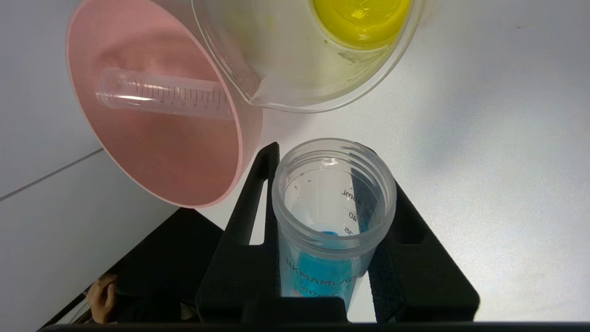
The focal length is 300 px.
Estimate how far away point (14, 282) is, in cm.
39.2
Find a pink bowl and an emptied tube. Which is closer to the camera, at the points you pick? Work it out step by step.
Pink bowl: at (183, 155), depth: about 26.7 cm
Emptied tube: at (171, 95), depth: about 22.3 cm
Depths: 22.3 < 26.7
Closer: emptied tube
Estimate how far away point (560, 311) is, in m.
0.22
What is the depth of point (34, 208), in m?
0.35
